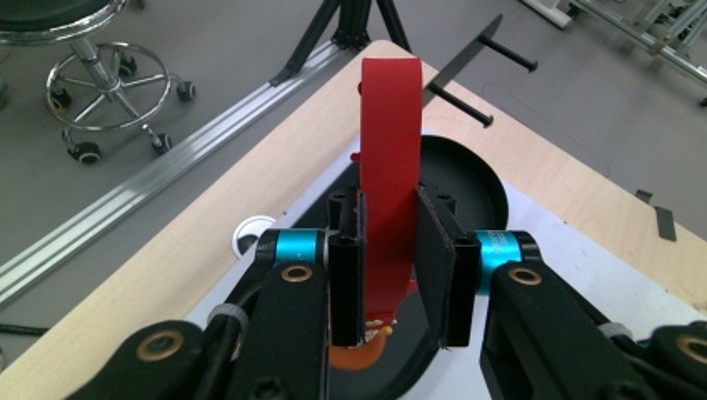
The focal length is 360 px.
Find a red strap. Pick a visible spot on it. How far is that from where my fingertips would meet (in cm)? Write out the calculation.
Where the fingertips would meet: at (384, 224), depth: about 11.4 cm
Red strap: at (391, 85), depth: about 9.6 cm
Forward = object depth - fingertip depth = 9.6 - 11.4 = -1.8 cm
Right of the fingertips: about 0.0 cm
Down from the fingertips: about -3.8 cm
Straight-line distance = sqrt(forward^2 + right^2 + down^2) = sqrt((-1.8)^2 + 0.0^2 + (-3.8)^2) = 4.2 cm
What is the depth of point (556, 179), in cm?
47.5
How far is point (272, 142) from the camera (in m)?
0.436
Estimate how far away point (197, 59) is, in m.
1.258
